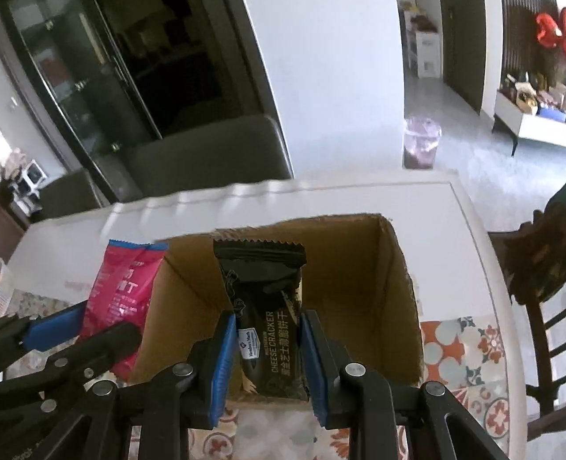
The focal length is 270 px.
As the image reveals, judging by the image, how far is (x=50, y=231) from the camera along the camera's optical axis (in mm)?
667

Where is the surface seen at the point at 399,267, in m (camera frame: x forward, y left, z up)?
(0.195, -0.090, -0.028)

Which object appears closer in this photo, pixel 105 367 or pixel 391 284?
pixel 105 367

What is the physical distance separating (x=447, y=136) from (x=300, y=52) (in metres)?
1.432

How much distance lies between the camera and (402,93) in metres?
1.039

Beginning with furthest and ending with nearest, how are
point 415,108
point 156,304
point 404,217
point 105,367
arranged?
point 415,108, point 404,217, point 156,304, point 105,367

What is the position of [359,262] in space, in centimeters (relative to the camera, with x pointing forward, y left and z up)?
(27.1, -7.8, -3.3)

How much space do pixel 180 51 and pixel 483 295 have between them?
3.432 m

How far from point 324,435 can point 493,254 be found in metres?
0.343

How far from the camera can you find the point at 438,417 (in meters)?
0.052

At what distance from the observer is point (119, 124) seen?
1.361 m

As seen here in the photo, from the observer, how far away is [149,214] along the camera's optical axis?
1.833 ft

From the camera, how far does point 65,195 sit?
670mm

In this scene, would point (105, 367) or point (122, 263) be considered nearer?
point (105, 367)

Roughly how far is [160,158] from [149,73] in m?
2.672

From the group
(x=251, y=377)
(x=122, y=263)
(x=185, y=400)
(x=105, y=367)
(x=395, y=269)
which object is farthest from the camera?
(x=395, y=269)

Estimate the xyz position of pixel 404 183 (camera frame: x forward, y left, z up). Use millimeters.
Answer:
(453, -220, 86)

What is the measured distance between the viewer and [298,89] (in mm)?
1087

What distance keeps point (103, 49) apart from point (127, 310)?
1571 mm

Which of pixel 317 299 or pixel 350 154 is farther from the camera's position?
pixel 350 154

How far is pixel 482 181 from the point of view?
4.520 feet

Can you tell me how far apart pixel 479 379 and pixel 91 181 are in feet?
3.088

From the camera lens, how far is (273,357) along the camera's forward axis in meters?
0.113
